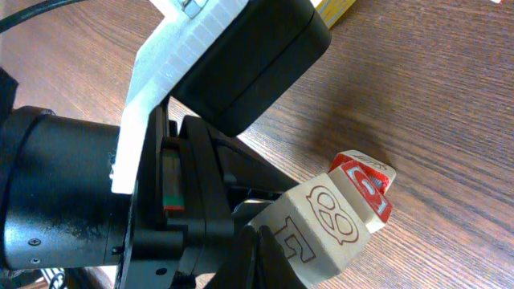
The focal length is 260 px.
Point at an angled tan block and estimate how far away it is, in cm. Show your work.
Location: (313, 221)
Edge pixels: (284, 194), (344, 266)
Size in the image = √((344 − 284)² + (266 − 194)²) = 94 px
Real size ≈ 3.0 cm
Depth = focal length × real size / size in the image = 260 × 3.0 / 94 = 8.3 cm
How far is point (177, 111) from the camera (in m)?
0.25
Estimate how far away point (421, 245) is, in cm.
14.8
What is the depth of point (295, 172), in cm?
18.9
